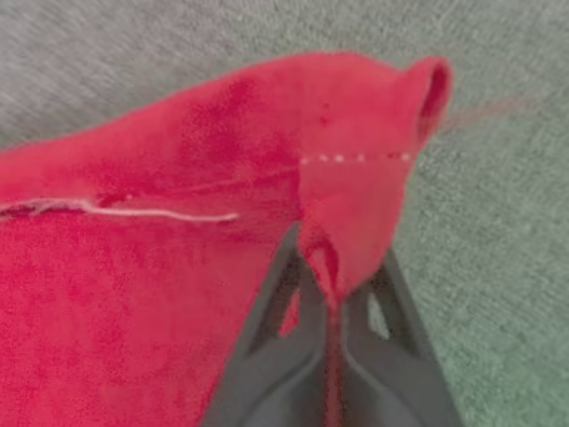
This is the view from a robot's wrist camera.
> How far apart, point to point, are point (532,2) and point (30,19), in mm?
Around 99 mm, point to point.
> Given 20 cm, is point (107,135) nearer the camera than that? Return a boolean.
true
